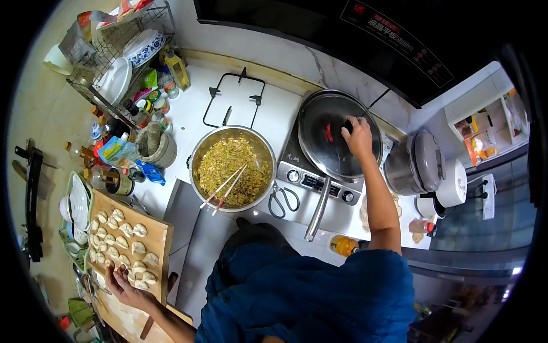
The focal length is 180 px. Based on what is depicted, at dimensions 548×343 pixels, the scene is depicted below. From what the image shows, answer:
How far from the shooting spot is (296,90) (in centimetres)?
73.3

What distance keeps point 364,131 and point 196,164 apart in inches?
21.38

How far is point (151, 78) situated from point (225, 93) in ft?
1.23

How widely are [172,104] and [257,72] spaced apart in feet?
1.37

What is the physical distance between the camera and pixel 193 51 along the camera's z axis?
660mm

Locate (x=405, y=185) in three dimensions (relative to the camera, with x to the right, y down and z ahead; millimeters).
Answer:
(618, 111, 651)

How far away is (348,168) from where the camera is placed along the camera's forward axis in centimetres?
55.6

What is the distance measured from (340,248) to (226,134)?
3.879 feet

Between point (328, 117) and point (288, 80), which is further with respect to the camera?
point (288, 80)

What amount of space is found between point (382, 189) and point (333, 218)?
0.29 meters

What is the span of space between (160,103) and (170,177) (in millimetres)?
312

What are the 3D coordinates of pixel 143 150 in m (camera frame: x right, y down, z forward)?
(-0.494, -0.044, 0.527)

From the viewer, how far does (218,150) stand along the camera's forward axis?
0.60 m

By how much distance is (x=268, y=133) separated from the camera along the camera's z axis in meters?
0.68

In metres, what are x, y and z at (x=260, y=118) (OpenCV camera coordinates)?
(-0.056, -0.177, 0.699)

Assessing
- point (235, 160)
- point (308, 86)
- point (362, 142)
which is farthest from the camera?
point (308, 86)

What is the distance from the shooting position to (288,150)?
1.969 ft

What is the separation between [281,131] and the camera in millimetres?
696

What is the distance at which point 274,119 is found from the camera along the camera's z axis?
70.6cm

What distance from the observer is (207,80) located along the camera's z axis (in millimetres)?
712

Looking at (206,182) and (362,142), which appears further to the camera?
(206,182)

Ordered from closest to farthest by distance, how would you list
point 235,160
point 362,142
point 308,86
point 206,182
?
point 362,142
point 206,182
point 235,160
point 308,86
